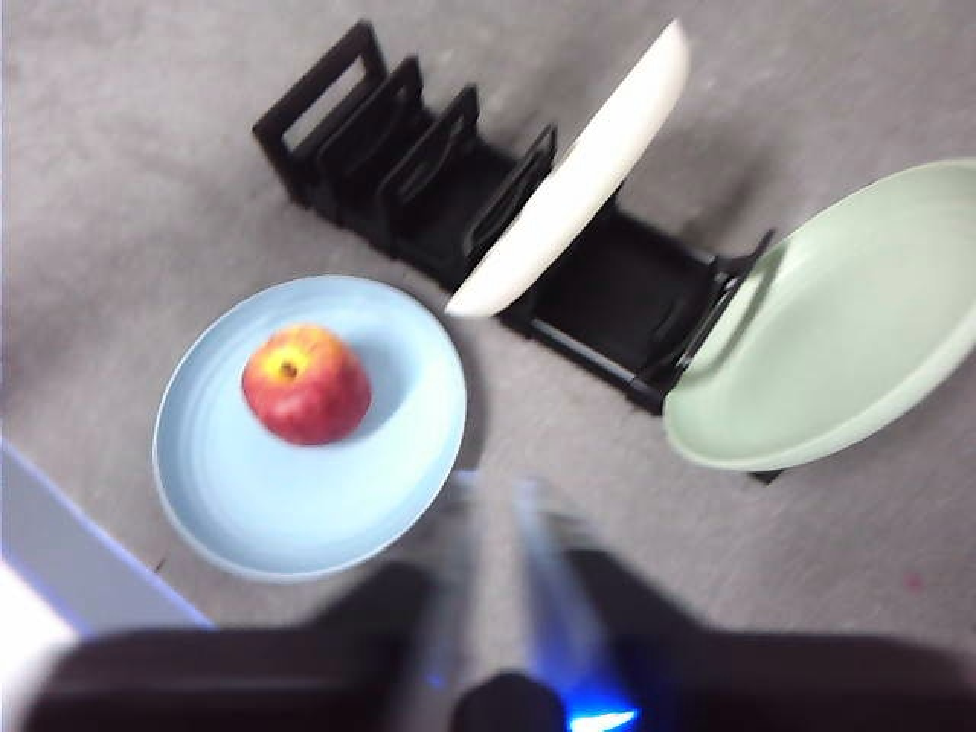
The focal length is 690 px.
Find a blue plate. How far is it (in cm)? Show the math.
Position in the image: (328, 488)
Opposite edges: (191, 546), (427, 310)
Size in the image = √((427 - 191)² + (546 - 310)²) = 334 px
Physical size ≈ 20.3 cm
Distance = focal length · physical size / size in the image = 690 · 20.3 / 334 = 41.9 cm
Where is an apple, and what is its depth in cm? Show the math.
Position in the image: (307, 386)
Opposite edges: (263, 343), (351, 431)
Size in the image = √((351 - 263)² + (431 - 343)²) = 124 px
Physical size ≈ 7.4 cm
Distance = focal length · physical size / size in the image = 690 · 7.4 / 124 = 41.2 cm
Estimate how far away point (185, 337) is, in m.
0.49
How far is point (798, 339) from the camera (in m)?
0.40
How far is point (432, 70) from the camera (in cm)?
57.4
